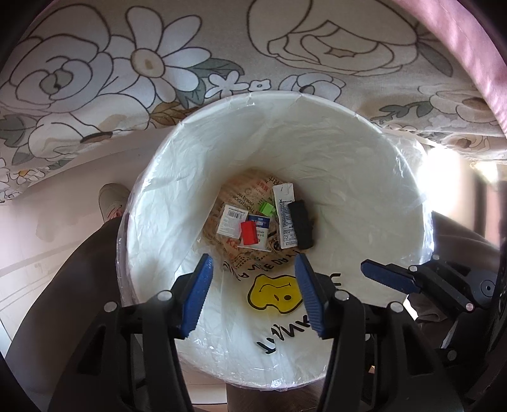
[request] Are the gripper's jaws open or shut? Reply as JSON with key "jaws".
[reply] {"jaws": "open"}
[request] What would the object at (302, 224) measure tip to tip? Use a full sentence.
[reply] Taking its longest dimension, the object at (302, 224) measures about 9.0 centimeters.
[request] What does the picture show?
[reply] A gripper with blue-tipped fingers is held over a round, white, plastic-lined bin with a few small items inside, next to a floral cloth.
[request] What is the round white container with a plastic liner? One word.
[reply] Bin
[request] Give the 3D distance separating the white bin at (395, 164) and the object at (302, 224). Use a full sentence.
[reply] In the real scene, the white bin at (395, 164) and the object at (302, 224) are separated by 22.8 centimeters, point to point.
